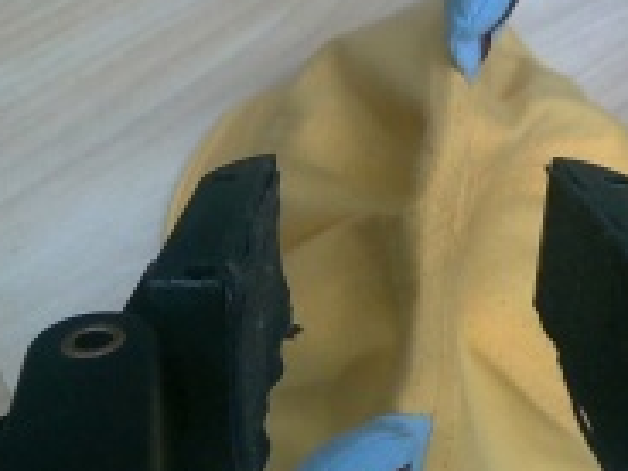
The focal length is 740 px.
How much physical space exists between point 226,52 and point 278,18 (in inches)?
1.05

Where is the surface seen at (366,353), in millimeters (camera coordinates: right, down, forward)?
(13, 29, 184)

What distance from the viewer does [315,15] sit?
12.28 inches

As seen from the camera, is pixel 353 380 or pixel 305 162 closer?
pixel 353 380

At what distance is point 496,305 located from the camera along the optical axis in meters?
0.186

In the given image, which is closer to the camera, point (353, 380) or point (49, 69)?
point (353, 380)

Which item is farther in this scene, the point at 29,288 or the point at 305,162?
the point at 29,288

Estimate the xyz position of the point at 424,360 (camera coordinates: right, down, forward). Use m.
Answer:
(0.025, 0.027, 0.164)

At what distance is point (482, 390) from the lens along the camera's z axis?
0.603ft

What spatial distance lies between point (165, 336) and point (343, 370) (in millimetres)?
116

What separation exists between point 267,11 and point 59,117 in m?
0.098

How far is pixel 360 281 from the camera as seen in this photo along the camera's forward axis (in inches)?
7.24

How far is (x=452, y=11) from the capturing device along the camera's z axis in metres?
0.161

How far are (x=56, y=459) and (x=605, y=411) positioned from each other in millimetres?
59

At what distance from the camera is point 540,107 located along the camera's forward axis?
0.174 metres

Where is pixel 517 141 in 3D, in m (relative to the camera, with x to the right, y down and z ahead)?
(0.047, -0.022, 0.169)

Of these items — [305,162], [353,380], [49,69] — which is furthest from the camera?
[49,69]

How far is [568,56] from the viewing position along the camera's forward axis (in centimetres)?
30.2

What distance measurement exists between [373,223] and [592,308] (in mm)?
96

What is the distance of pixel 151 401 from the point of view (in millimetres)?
66

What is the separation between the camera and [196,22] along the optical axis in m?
0.314

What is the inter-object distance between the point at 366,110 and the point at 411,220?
5.4cm

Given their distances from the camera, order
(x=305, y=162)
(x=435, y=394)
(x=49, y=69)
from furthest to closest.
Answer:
(x=49, y=69)
(x=305, y=162)
(x=435, y=394)
